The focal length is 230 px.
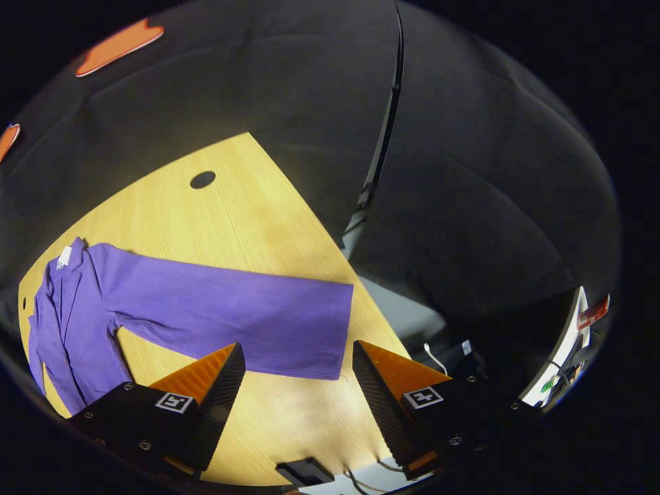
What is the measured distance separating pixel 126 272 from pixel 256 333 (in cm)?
24.9

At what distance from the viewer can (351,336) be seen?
0.783ft

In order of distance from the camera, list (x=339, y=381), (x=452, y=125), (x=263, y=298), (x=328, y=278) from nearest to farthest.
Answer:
(x=339, y=381) → (x=263, y=298) → (x=328, y=278) → (x=452, y=125)

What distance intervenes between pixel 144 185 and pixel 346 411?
606 millimetres

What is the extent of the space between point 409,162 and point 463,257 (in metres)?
0.40

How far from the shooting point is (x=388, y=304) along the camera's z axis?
1088mm

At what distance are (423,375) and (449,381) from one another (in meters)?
0.02

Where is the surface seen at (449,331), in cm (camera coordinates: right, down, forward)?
(65.9, 48.7, 97.8)

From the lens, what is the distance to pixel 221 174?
374 millimetres

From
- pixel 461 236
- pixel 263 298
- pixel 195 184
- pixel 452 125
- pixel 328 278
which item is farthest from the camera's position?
pixel 461 236

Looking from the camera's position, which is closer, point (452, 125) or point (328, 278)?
point (328, 278)

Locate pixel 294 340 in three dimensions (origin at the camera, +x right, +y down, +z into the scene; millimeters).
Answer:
(-36, 118, 225)

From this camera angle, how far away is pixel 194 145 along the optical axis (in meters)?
0.39

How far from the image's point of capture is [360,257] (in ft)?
3.68

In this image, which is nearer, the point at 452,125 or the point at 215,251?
the point at 215,251

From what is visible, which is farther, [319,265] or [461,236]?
[461,236]

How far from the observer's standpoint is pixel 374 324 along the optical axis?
0.814ft

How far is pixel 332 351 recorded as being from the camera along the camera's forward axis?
0.730ft

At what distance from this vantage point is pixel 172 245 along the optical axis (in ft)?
0.93

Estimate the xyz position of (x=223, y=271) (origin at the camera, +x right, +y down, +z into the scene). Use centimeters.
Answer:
(-13.8, 3.5, 26.3)

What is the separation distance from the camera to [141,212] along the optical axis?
31.4cm

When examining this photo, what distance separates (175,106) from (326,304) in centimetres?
47.2

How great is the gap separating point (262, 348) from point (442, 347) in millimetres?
618
